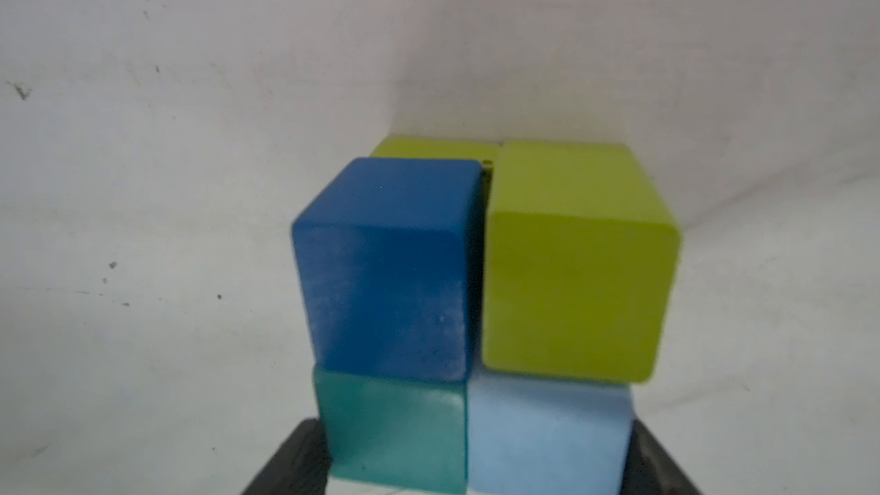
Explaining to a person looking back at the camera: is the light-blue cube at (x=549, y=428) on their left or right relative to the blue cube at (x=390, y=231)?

left

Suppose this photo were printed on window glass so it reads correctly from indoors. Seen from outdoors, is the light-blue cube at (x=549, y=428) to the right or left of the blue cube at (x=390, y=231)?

left

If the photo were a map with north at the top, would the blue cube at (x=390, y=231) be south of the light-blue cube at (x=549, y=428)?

no

